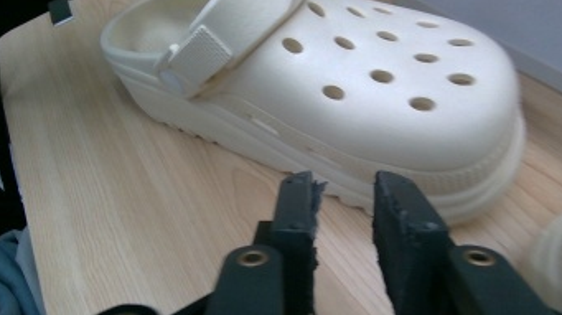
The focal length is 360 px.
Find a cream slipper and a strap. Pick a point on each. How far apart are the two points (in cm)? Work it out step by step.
Cream slipper: pixel (343, 86), depth ≈ 15.3 cm
Strap: pixel (248, 9), depth ≈ 15.8 cm
Difference across the image ≈ 5.5 cm
Depth difference = 15.8 - 15.3 = 0.5 cm
Straight-line distance = √(difference across the image² + depth difference²) = √(5.5² + 0.5²) = 5.5 cm
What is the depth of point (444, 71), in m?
0.155
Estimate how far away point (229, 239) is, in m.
0.195
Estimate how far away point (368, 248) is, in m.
0.179
